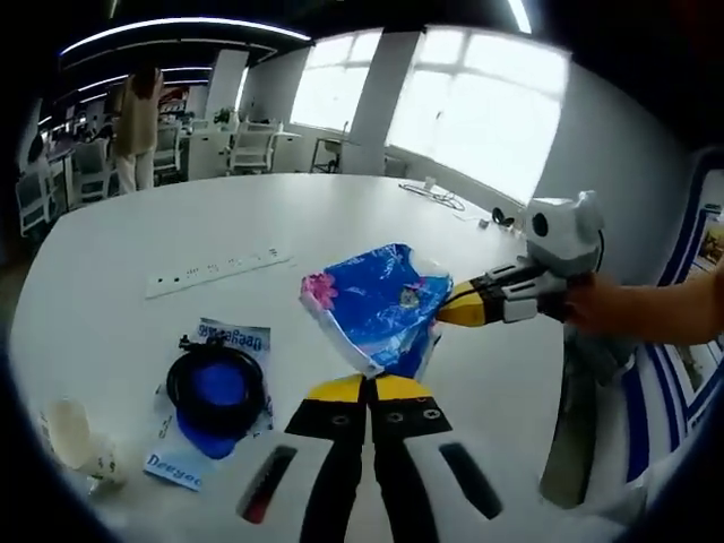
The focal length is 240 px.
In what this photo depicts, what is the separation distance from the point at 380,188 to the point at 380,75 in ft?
7.61

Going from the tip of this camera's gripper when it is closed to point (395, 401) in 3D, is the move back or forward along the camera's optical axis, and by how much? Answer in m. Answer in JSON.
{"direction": "back", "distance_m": 0.038}

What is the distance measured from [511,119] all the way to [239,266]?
7.925ft

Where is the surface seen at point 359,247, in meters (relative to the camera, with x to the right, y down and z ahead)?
(-0.022, -0.050, 0.550)

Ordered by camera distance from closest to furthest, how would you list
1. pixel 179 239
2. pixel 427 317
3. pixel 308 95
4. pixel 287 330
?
1. pixel 427 317
2. pixel 287 330
3. pixel 179 239
4. pixel 308 95

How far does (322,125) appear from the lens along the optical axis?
3.15 meters

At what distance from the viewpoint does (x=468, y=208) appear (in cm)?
140.1

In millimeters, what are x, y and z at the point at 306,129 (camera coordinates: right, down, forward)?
(-1016, -2260, 3293)

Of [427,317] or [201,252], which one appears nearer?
[427,317]

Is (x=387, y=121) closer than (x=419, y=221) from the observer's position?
No

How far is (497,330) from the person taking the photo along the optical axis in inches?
16.49

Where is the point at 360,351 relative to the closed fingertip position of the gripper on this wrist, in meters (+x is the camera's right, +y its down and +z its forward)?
(-0.002, -0.009, -0.009)

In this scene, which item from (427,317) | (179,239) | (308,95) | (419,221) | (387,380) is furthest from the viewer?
(308,95)

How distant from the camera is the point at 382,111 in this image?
2411 mm

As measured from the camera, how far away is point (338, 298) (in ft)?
0.44

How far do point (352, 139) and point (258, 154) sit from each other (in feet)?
4.02

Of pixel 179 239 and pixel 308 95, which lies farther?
pixel 308 95

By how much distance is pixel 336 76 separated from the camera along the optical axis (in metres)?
2.73

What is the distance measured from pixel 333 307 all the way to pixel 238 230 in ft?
1.47

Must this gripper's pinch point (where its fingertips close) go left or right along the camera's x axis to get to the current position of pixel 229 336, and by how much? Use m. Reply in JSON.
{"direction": "left", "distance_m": 0.163}

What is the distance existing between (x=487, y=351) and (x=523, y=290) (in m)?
0.23

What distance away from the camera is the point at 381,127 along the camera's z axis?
8.174 feet

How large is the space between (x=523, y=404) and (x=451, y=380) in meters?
0.14

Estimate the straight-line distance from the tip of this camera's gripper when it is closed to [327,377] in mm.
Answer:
163

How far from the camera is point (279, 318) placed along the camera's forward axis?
1.027ft

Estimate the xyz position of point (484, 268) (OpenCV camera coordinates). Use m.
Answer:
(0.352, -0.001, 0.662)

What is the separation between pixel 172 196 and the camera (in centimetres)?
52.5
